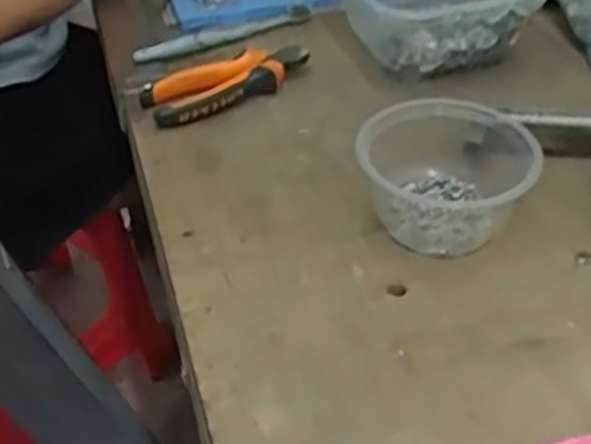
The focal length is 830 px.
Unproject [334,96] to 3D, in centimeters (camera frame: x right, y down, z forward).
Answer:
(3.2, -10.3, 68.0)

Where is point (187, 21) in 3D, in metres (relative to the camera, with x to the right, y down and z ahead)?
(-0.104, -0.193, 0.789)

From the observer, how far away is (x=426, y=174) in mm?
602

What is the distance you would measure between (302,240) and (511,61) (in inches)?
10.92

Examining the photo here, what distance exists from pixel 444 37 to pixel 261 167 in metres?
0.202

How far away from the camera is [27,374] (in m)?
0.803

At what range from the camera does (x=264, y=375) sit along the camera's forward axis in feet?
1.602

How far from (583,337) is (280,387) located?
0.184m

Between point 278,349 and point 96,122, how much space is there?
21.18 inches

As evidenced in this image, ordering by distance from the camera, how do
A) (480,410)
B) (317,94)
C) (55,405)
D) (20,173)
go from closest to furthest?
(480,410), (317,94), (55,405), (20,173)

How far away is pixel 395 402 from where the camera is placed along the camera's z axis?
18.68 inches

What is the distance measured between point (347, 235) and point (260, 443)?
17.0 centimetres

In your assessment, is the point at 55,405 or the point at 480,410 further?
the point at 55,405

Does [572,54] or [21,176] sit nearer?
[572,54]

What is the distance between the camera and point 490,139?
2.002ft

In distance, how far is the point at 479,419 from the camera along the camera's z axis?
1.538 ft

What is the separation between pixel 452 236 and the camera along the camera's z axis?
1.856 ft

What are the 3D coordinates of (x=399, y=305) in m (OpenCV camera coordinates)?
(0.065, 0.052, 0.527)

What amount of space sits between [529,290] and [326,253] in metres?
0.131

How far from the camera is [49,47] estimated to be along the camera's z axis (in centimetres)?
87.4

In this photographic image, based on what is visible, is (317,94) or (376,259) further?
(317,94)

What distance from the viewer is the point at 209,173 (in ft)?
2.041

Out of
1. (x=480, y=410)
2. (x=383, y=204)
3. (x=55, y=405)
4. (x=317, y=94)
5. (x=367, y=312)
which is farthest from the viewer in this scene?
(x=55, y=405)
